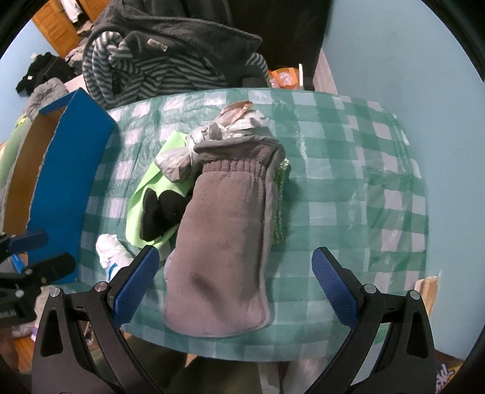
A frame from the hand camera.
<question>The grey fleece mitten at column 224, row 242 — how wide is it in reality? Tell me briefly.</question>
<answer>Close to 8.5 cm.</answer>
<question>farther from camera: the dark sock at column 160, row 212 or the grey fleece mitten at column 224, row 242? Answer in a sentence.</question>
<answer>The dark sock is further away.</answer>
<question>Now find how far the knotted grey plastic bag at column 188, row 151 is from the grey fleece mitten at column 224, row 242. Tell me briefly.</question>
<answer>Around 11.1 cm, point to point.</answer>
